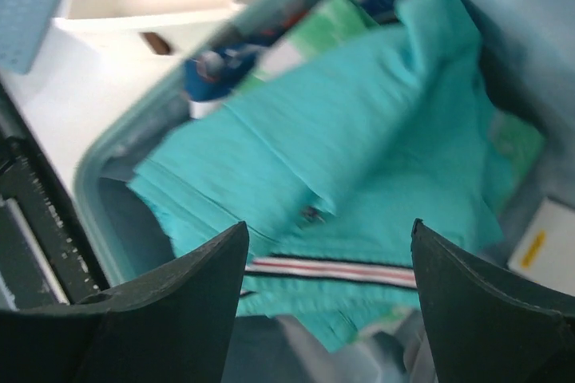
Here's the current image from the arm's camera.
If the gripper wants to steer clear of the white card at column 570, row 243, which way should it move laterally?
left
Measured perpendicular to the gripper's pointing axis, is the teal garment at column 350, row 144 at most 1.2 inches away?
Yes
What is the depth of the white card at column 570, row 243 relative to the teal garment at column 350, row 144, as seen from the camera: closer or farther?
farther
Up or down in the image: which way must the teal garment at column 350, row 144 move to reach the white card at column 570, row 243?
down
